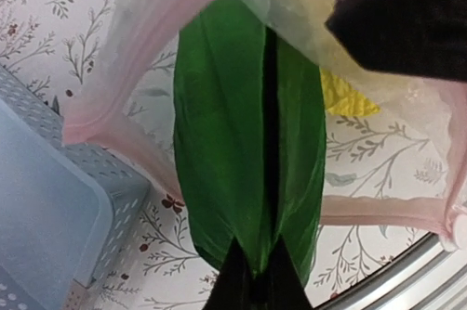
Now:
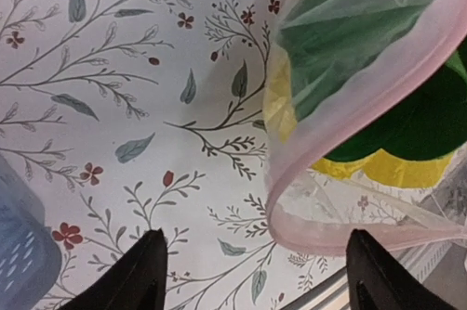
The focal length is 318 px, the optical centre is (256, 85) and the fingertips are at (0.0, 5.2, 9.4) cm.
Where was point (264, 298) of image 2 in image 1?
[396, 228]
